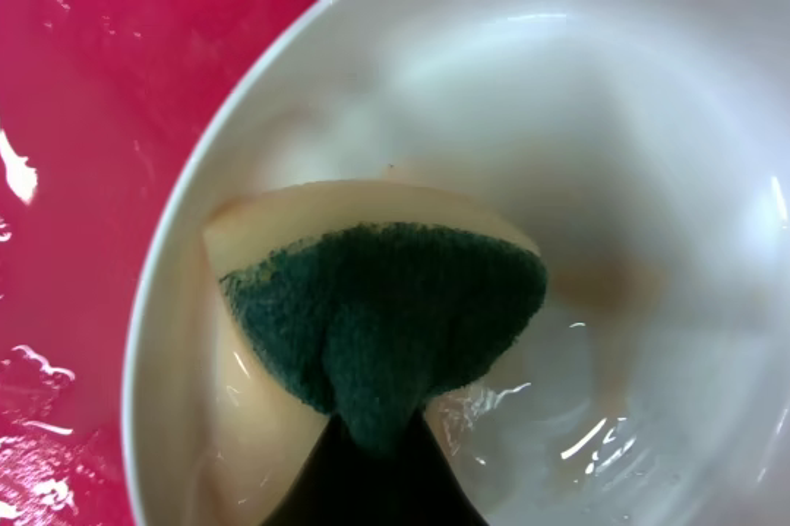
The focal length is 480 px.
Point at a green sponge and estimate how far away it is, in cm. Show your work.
Pixel: (384, 307)
Edges: (284, 386), (460, 231)
Span in pixels = sqrt((460 - 284)**2 + (386 - 231)**2) = 235 px
True span ~ 4.1 cm
Distance from the camera = focal length * true span / span in pixels = 480 * 4.1 / 235 = 8.4 cm
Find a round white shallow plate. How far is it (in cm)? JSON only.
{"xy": [634, 119], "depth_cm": 10.5}
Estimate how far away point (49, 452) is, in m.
0.093
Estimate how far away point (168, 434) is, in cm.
9.5
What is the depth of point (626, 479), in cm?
12.6
